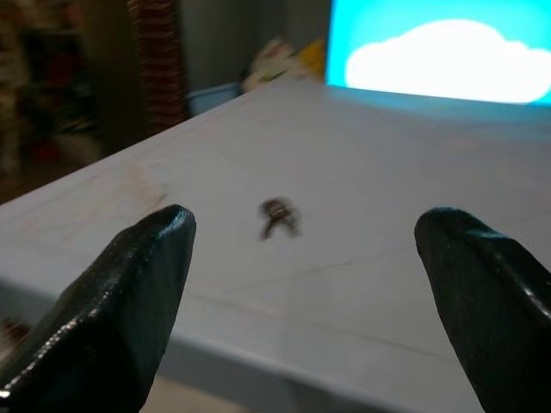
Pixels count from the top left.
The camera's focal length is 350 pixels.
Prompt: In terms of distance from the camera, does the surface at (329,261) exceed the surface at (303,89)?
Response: nope

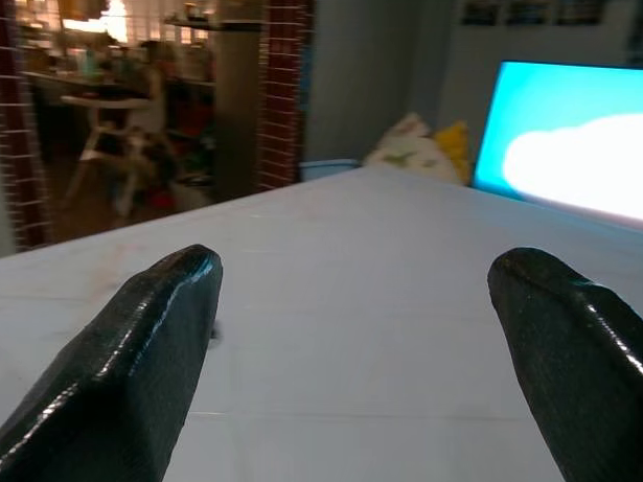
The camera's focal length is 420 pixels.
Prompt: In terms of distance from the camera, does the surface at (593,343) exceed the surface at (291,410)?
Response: nope

